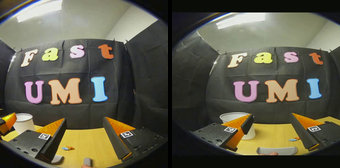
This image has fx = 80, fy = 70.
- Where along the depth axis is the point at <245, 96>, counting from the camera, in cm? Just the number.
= 64.1
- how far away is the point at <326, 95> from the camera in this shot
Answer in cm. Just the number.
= 45.0
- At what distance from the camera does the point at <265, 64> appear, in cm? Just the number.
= 65.8
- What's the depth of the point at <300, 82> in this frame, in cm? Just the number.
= 53.7
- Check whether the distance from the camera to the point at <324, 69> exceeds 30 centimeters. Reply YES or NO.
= YES
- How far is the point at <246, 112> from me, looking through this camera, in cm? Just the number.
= 61.0
